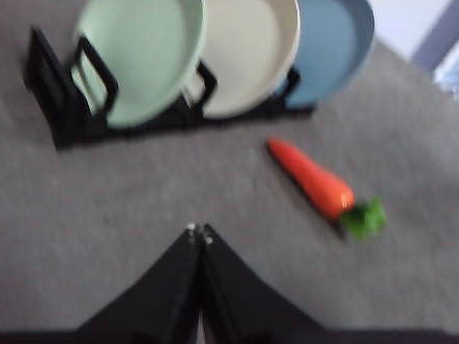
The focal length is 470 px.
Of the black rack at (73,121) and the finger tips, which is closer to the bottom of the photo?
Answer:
the finger tips
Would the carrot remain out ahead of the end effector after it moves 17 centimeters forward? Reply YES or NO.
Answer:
YES
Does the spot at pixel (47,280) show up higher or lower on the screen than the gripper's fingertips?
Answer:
lower
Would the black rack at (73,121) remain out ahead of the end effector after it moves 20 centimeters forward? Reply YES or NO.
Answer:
YES
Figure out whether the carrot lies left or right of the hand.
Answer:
right
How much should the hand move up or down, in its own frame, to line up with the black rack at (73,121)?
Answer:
down by 7.5 centimeters
